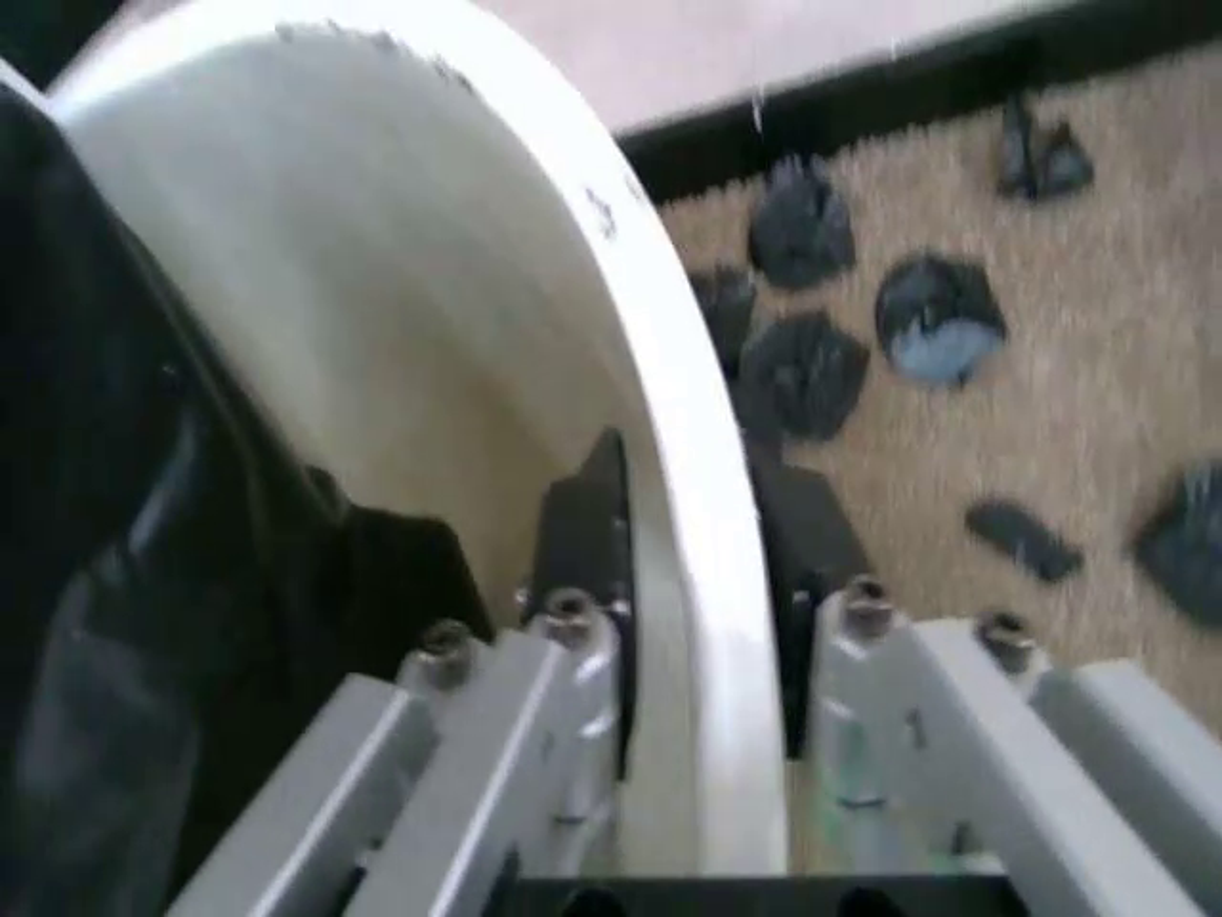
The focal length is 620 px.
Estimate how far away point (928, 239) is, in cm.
37.9
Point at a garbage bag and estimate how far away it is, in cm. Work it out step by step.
Pixel: (799, 237)
Endpoints: (750, 231), (849, 212)
Apparent size = sqrt((849 - 750)^2 + (231 - 212)^2) = 101 px
Real size: about 6.2 cm
Distance = focal length * real size / apparent size = 620 * 6.2 / 101 = 38.1 cm
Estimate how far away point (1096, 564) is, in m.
0.316
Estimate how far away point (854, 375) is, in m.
0.370
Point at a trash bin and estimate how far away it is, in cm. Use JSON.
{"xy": [413, 243], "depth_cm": 17.3}
